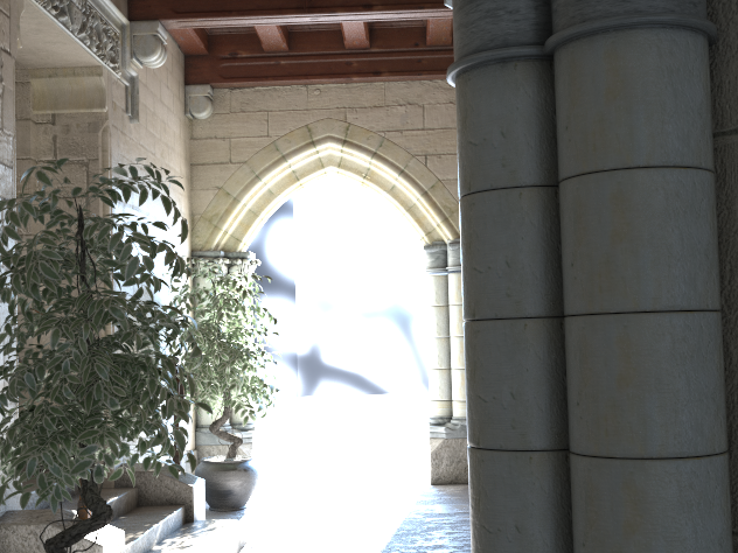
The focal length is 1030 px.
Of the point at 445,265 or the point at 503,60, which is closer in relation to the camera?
the point at 503,60

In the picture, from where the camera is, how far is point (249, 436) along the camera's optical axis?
7540 millimetres

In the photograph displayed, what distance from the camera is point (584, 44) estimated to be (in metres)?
1.71

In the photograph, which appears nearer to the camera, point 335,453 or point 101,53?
point 101,53

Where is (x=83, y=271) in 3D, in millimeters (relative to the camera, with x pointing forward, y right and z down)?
(3243, -891, -16)

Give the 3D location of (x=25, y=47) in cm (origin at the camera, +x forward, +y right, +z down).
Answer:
(514, -170, -113)

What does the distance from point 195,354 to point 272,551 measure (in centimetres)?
230

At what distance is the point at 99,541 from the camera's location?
3.89 meters

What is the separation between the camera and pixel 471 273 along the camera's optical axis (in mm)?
1887

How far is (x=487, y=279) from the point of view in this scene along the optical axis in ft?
6.06

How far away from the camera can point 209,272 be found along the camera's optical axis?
692 cm

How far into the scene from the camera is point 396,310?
9358 millimetres

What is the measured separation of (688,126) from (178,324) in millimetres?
2011

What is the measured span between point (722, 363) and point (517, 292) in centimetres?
36

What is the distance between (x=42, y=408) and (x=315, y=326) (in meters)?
6.20

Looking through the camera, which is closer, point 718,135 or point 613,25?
point 613,25

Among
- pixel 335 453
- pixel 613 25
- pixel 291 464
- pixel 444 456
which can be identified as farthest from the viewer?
pixel 335 453

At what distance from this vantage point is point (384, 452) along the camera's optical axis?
973cm

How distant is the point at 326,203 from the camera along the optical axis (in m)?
9.45

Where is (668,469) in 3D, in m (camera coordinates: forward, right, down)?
(1.62, 0.47, 0.30)

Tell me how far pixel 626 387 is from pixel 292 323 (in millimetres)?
7837

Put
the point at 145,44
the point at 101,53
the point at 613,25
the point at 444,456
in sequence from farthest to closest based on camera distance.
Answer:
the point at 444,456 > the point at 145,44 > the point at 101,53 > the point at 613,25

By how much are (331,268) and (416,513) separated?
3.64 metres
